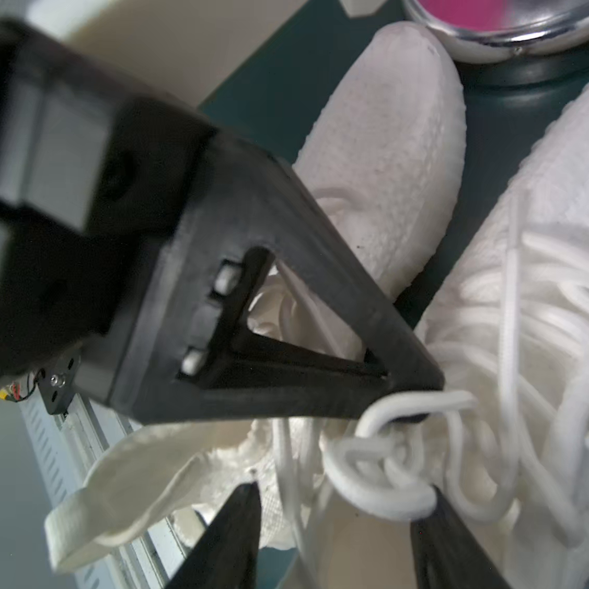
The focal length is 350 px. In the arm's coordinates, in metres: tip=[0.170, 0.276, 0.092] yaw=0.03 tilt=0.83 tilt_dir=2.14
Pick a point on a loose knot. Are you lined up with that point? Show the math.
Loose knot: pixel (386, 466)
Where the gripper would land, going straight down: (336, 502)
Error right in the image ≈ 0.016 m
Error up in the image ≈ 0.012 m
Image right, in the arm's axes = (cos(yaw), sin(yaw)) = (cos(0.03), sin(0.03)) = (1.000, 0.030)
Image up, in the arm's axes = (-sin(yaw), cos(yaw)) = (-0.030, 1.000)
Move = error right × image right + error up × image up = 0.016 × (1.000, 0.030) + 0.012 × (-0.030, 1.000) = (0.016, 0.012) m
New position = tip + move = (0.170, 0.276) + (0.016, 0.012) = (0.186, 0.288) m
Distance to move = √(0.016² + 0.012²) = 0.02000 m
Lined up (within 0.02 m)? 0.02000 ≥ 0.02, so no
